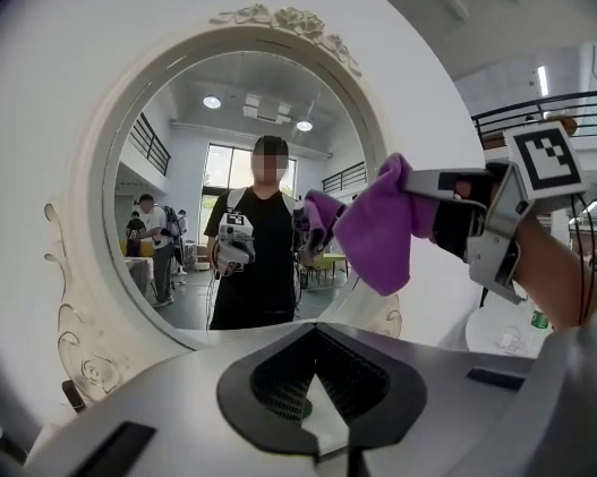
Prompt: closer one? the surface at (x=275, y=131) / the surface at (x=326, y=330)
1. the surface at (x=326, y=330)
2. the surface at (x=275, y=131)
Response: 1

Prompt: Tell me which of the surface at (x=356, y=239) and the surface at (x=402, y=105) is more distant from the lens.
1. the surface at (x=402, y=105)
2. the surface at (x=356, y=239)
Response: 1

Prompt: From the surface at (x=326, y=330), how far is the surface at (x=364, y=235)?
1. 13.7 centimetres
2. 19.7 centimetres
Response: 1

